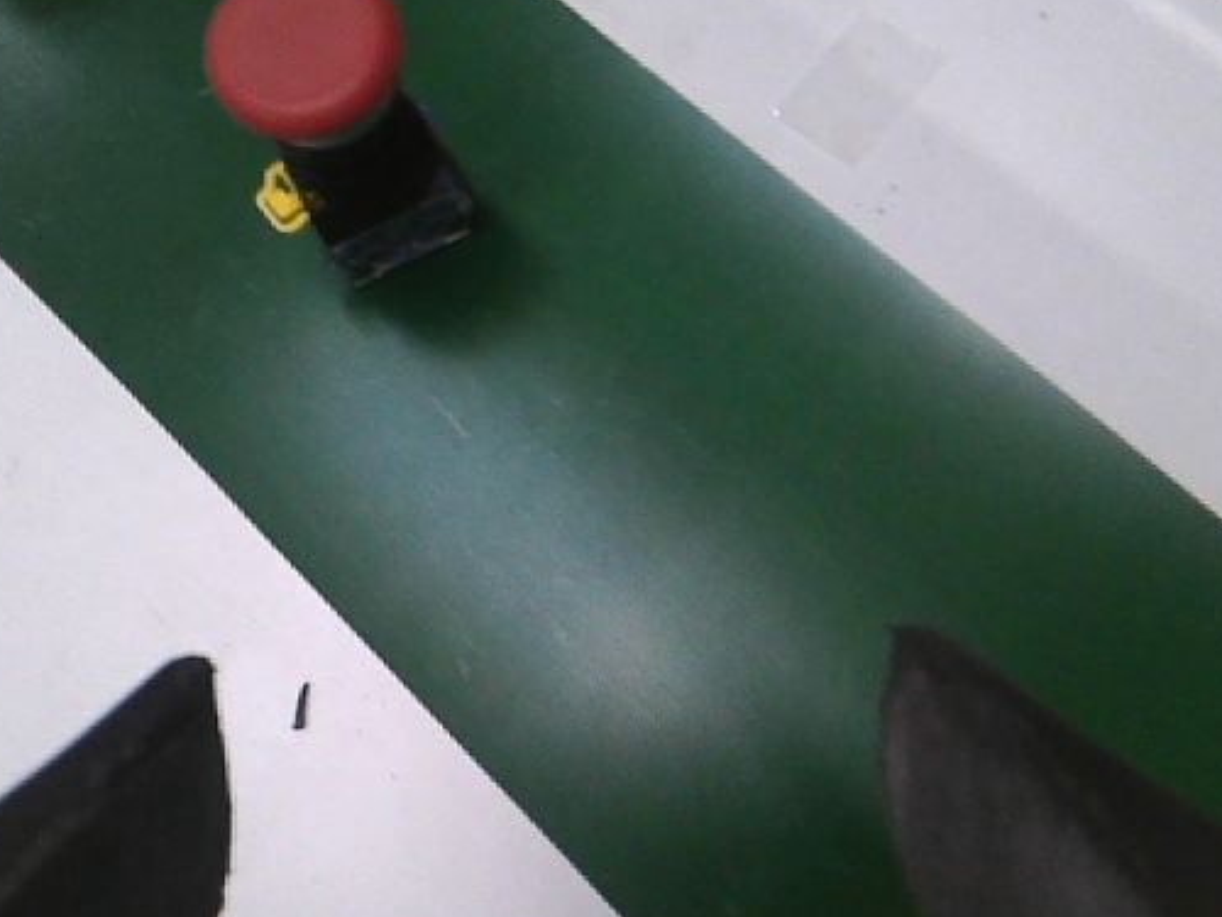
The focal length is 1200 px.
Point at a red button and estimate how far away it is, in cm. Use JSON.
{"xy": [309, 30], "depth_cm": 21.0}
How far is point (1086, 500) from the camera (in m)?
0.26
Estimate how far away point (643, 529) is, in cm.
26.7
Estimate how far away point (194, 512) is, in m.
0.35
